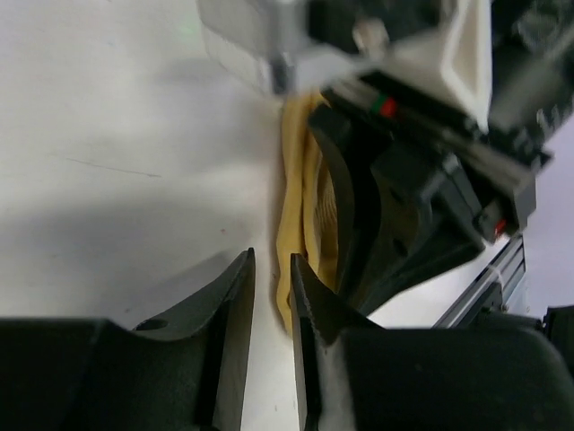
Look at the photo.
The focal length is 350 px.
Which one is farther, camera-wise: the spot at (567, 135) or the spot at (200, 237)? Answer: spot at (567, 135)
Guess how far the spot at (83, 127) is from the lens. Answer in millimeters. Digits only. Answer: 130
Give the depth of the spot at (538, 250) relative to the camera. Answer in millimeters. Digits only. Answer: 614
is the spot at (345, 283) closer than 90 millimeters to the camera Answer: No.
